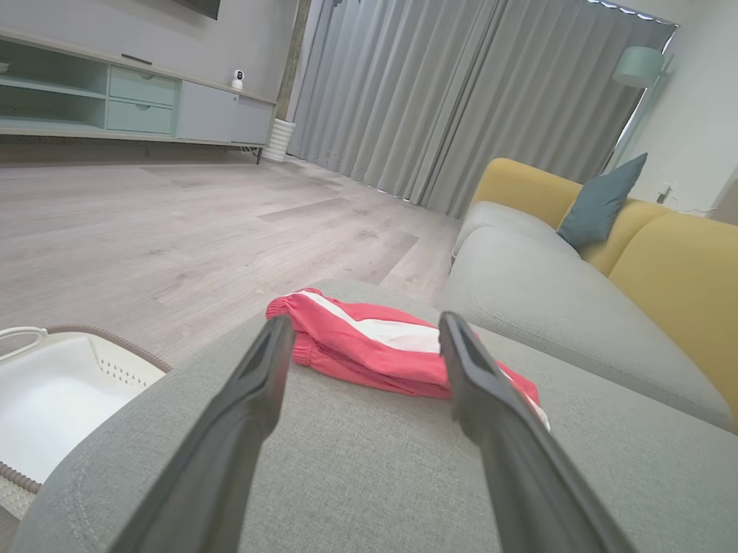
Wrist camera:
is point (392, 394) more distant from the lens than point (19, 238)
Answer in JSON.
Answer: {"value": false}
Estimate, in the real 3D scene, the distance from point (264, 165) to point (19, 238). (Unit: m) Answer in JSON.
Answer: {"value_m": 2.30}
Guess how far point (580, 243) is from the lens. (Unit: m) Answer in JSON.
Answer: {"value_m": 1.92}
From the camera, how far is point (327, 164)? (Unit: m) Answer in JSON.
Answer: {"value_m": 4.06}
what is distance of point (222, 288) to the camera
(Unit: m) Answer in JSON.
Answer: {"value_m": 1.16}
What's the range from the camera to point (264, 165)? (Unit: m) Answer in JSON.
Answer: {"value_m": 3.19}
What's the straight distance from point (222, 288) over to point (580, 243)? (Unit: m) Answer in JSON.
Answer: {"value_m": 1.72}
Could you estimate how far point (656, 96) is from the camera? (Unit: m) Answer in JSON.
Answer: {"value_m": 2.87}
